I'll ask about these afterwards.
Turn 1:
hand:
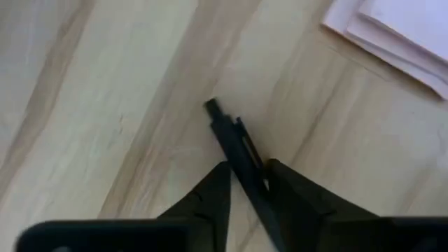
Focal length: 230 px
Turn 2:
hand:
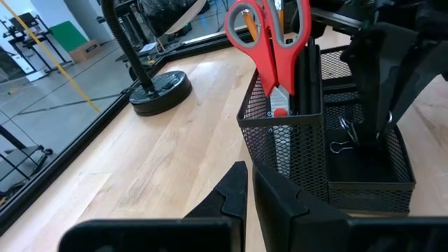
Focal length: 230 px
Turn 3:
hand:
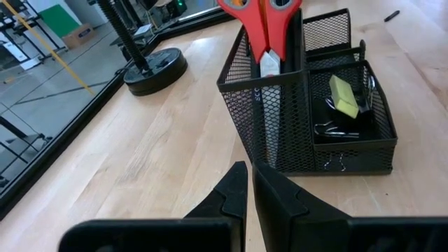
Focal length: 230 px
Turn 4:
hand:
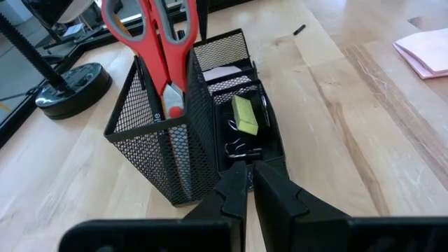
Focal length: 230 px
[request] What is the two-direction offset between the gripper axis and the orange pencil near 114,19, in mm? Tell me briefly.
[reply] Shift 99 millimeters to the left and 75 millimeters up.
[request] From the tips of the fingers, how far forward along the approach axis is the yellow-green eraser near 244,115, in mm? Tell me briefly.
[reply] I'd say 106 millimeters.
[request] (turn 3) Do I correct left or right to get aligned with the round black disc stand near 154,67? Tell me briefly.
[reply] left
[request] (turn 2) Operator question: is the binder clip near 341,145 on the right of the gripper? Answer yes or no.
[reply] Yes.
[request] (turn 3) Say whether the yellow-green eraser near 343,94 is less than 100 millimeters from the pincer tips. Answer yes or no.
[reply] No.
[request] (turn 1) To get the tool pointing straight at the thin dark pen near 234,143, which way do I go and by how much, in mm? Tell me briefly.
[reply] Translate 7 millimeters to the left and 25 millimeters up.
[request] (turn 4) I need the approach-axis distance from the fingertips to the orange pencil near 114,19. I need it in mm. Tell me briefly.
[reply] 100 millimeters or so.
